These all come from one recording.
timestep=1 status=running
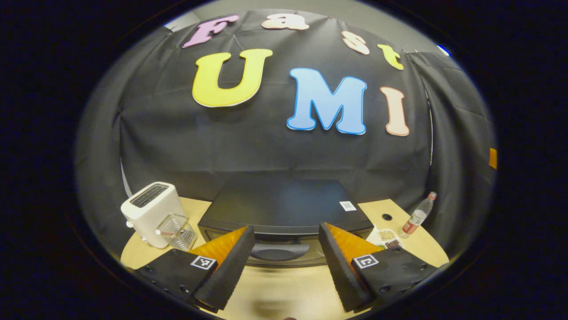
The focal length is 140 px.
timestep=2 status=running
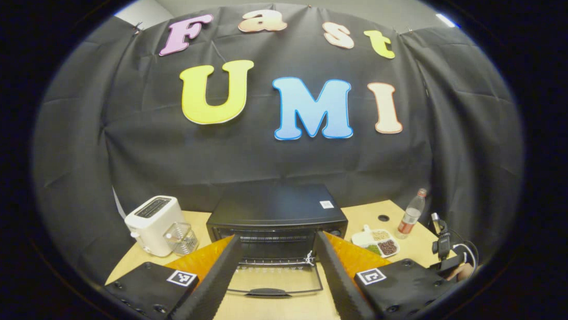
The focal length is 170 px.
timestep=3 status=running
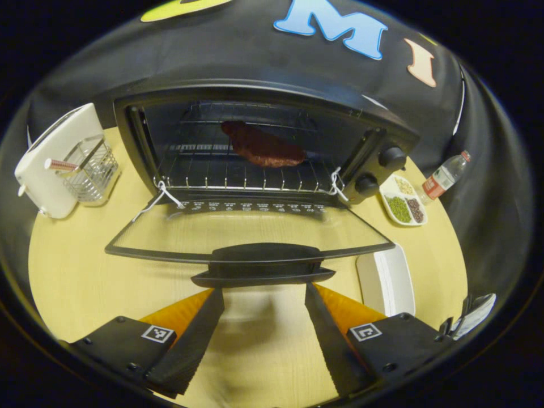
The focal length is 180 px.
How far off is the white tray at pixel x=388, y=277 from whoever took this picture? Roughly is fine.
0.24 meters.
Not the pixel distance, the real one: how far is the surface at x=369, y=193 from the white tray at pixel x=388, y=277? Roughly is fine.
0.17 meters.
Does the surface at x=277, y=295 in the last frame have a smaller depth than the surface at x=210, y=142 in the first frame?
Yes.
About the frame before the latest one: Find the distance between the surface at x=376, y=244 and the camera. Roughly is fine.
0.44 meters.
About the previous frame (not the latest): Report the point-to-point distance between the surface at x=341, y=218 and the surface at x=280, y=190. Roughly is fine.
0.24 meters.
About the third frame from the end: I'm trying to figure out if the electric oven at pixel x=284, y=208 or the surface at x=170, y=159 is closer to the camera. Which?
The electric oven at pixel x=284, y=208.
